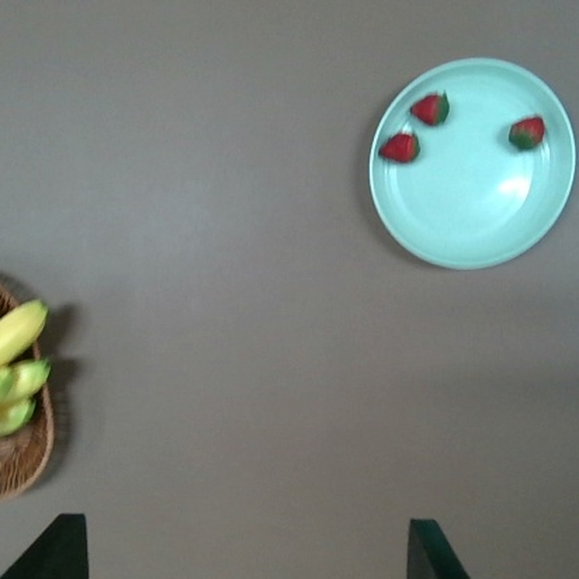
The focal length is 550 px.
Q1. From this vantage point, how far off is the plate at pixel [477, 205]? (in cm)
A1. 56.0 cm

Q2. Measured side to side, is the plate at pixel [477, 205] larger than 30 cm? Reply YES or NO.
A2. NO

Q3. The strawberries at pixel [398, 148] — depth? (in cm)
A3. 53.7 cm

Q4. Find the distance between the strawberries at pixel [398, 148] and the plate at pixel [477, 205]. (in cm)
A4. 10.3 cm

